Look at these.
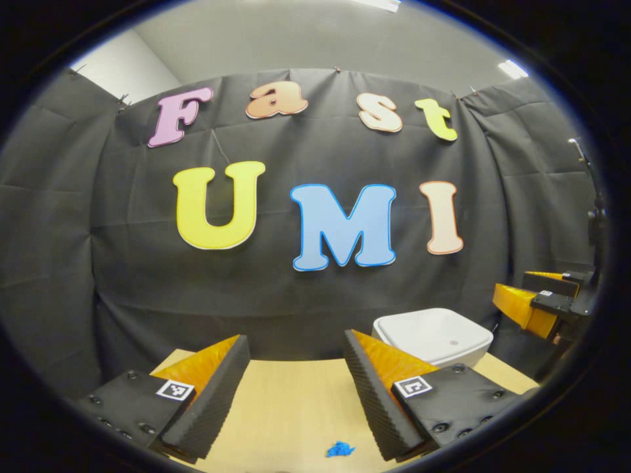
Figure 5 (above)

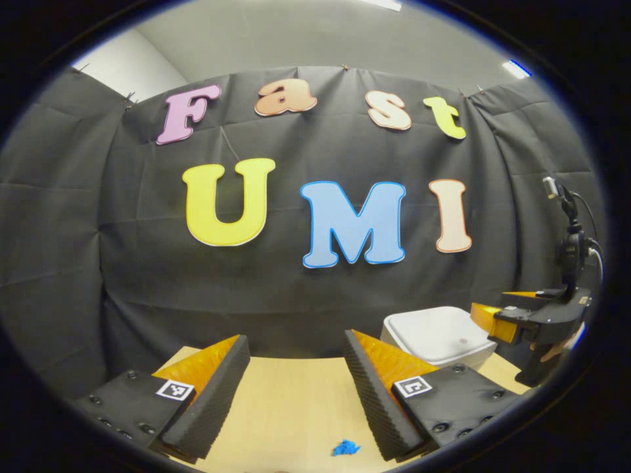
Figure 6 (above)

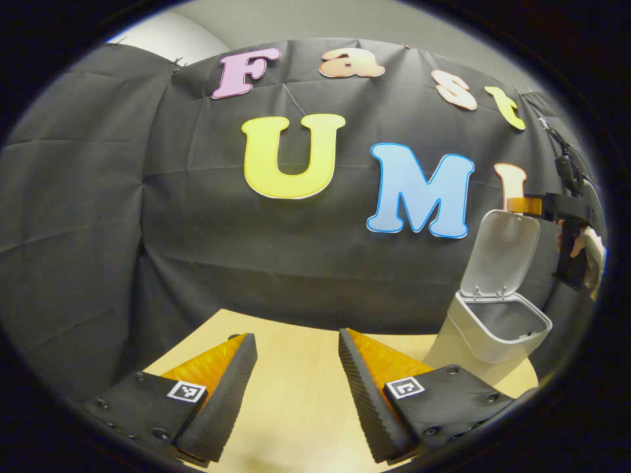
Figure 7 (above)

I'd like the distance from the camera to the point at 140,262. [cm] 74.3cm.
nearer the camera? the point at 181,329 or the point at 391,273 The point at 391,273.
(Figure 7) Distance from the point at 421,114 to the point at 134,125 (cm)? 124.9cm.
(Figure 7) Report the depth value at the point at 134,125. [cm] 56.8cm.
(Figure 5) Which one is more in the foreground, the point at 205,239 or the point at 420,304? The point at 205,239.
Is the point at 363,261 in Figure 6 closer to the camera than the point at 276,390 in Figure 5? No.
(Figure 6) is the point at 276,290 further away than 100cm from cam No.
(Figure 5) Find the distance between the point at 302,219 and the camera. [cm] 75.5cm.
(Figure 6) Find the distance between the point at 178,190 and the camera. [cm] 70.3cm.
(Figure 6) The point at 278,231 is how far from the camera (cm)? 74.2cm.
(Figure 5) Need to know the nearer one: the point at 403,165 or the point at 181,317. The point at 181,317.
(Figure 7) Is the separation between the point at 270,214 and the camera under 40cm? No.
